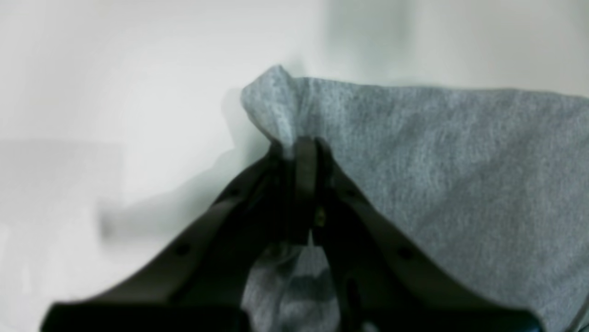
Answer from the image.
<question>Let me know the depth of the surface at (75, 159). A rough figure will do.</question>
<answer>11 centimetres</answer>
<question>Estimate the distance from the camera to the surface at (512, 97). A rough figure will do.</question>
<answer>16 centimetres</answer>
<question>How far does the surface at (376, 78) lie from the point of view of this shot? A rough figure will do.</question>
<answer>14 centimetres</answer>
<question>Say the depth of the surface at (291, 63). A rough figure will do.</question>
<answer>13 centimetres</answer>
